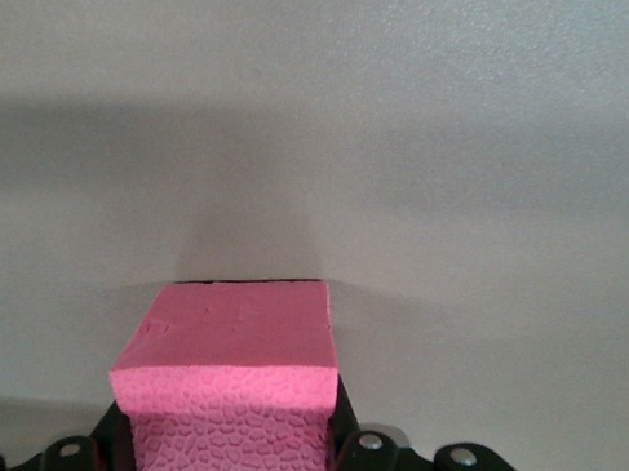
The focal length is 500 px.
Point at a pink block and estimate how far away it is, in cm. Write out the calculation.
Location: (222, 380)
Endpoints: (118, 401), (335, 401)
Apparent span = 335 - 118 = 217 px
Actual span ≈ 5.6 cm
Depth = focal length * actual span / apparent span = 500 * 5.6 / 217 = 12.9 cm
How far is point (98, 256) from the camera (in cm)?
18.2
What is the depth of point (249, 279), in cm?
18.2
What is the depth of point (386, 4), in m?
0.155
